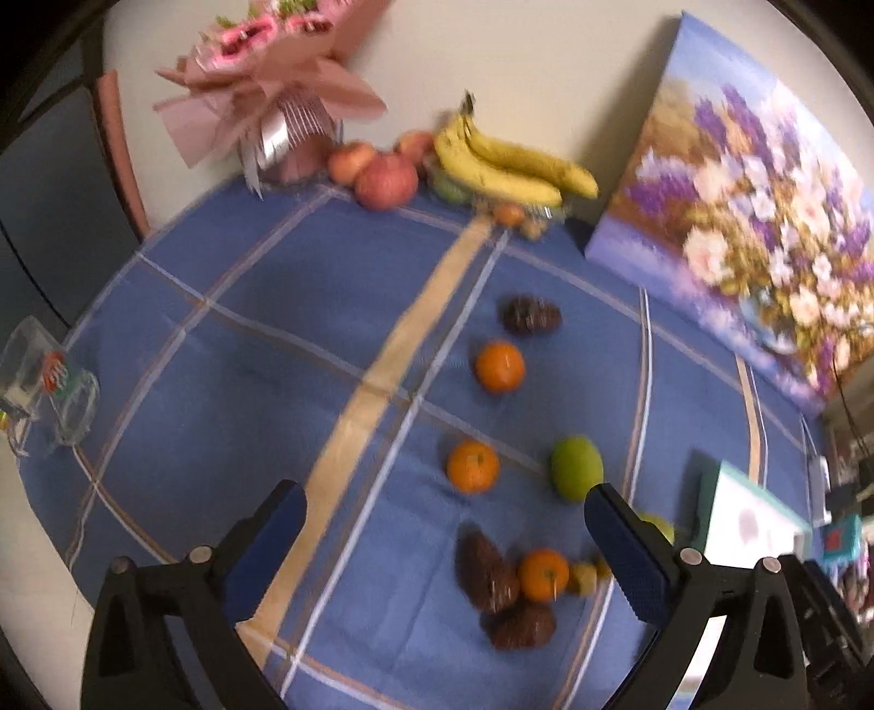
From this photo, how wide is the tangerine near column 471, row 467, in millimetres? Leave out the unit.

34

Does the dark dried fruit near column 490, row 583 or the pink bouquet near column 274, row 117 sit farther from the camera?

pink bouquet

